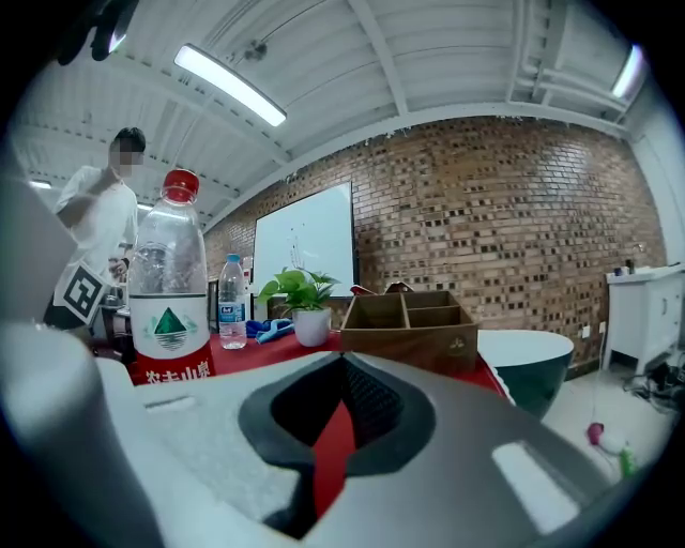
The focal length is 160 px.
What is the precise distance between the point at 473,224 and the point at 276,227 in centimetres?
171.5

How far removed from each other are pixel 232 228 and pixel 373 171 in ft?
8.461

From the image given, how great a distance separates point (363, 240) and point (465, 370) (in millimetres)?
1298

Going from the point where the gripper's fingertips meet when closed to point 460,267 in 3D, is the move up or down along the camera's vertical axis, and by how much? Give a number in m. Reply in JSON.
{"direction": "up", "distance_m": 0.100}

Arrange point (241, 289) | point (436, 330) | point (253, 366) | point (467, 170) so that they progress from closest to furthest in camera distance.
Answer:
point (436, 330) → point (253, 366) → point (241, 289) → point (467, 170)

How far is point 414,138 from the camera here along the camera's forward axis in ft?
4.052

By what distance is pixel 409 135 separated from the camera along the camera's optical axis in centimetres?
126.1

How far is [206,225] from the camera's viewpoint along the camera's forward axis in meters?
3.330

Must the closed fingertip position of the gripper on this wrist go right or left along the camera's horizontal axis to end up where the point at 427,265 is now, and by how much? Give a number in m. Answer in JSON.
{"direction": "right", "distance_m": 0.634}

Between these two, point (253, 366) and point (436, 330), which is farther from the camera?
point (253, 366)

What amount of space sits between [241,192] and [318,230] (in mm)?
2726

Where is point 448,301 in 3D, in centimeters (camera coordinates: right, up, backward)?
(20.5, -5.5, -28.5)

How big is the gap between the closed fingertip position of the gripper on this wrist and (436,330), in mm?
151

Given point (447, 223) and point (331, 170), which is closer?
point (447, 223)

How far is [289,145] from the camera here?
187.5 cm

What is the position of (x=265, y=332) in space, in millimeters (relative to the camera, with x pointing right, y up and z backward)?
(-217, -162, -407)

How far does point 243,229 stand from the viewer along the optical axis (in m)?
2.353

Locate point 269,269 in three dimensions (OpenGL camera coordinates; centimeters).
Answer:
(-73.1, 4.1, -148.6)

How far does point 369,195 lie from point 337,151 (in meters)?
0.797

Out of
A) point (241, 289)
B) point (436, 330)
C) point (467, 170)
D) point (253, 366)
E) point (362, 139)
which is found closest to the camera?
point (436, 330)

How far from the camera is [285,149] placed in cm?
194.1

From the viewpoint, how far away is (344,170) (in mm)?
1562

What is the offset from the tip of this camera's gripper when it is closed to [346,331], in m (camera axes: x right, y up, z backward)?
(0.009, -0.030, -0.117)

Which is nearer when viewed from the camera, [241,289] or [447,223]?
[241,289]

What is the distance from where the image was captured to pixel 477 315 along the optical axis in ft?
3.123

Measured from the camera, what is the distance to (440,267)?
1105mm

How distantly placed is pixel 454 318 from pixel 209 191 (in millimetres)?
3767
